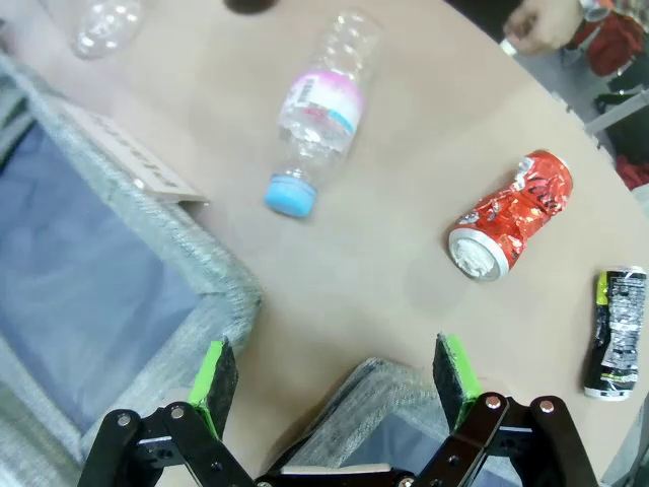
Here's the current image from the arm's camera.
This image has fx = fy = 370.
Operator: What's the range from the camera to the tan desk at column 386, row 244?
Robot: 28.2 cm
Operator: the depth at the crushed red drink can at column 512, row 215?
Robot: 25.7 cm
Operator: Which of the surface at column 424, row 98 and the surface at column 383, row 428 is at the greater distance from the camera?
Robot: The surface at column 424, row 98
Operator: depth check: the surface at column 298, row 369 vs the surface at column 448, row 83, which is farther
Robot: The surface at column 448, row 83
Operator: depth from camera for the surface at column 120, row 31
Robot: 27.2 cm
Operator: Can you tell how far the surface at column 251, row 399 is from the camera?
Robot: 25.6 cm
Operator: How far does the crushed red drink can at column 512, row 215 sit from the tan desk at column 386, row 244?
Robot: 10.2 cm
